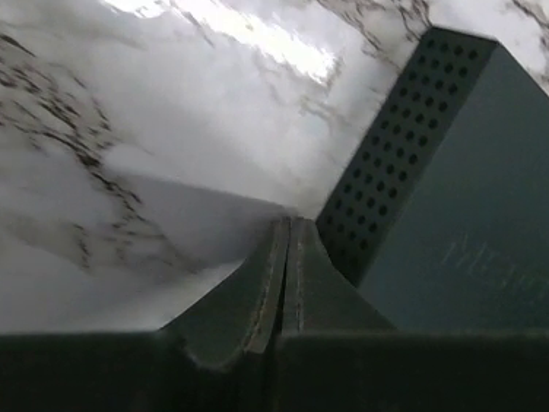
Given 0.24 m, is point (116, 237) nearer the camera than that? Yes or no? yes
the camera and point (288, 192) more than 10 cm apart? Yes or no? yes
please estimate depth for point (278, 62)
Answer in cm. 13.3 cm
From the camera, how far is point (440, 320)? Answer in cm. 16.5 cm
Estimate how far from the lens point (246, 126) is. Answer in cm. 13.6 cm
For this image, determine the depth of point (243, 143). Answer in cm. 13.7 cm
